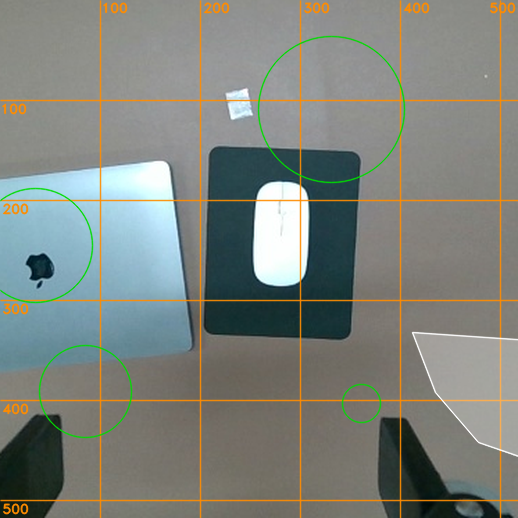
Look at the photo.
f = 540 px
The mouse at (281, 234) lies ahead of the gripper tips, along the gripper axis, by forty-three centimetres.
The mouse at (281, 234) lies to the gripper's right.
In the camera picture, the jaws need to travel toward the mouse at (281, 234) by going up.
